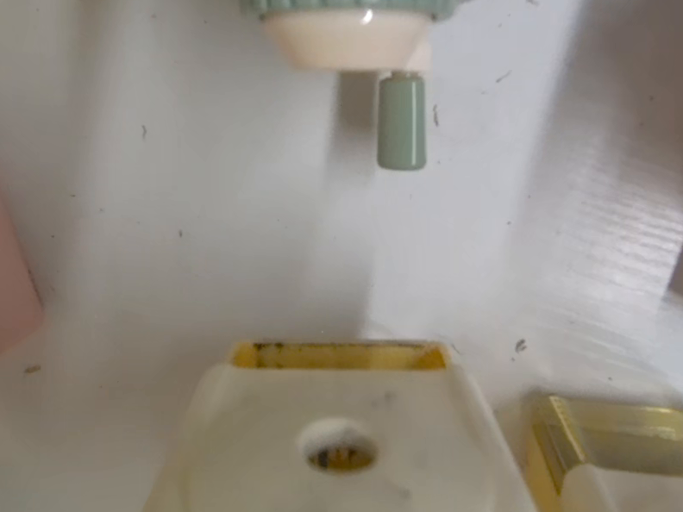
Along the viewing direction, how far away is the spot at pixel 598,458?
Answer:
0.135 m
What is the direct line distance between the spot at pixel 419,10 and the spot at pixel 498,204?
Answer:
0.078 m
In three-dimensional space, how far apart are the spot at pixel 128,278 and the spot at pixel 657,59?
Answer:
0.150 m
